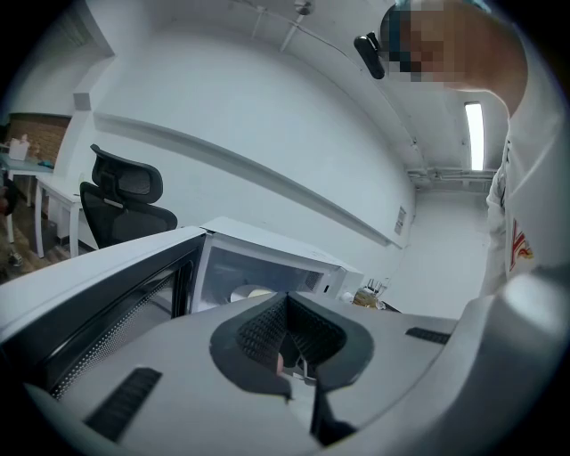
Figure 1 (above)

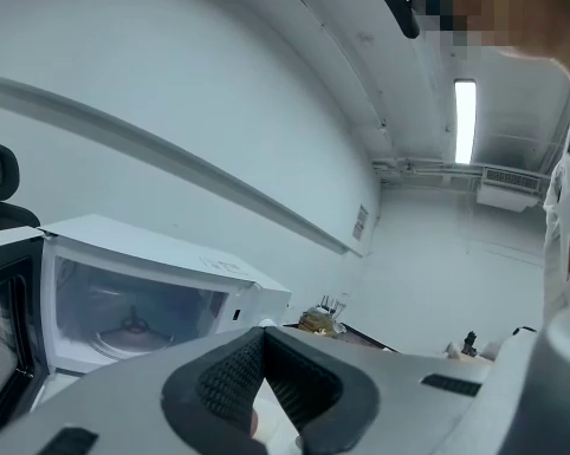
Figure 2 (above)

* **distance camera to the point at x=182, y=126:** 97.7 cm.
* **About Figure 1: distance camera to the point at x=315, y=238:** 166.0 cm.
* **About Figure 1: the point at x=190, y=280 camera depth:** 19.6 cm.
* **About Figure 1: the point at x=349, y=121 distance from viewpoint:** 142.8 cm.
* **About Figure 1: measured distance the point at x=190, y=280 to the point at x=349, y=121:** 220.6 cm.
